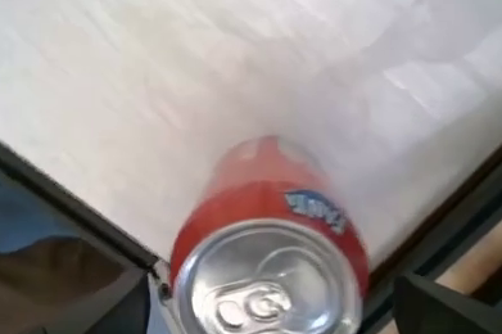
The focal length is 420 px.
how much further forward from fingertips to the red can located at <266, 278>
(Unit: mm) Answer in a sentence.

Along the tool axis, the red can located at <266, 278> sits beyond the tool tip by 16 mm.

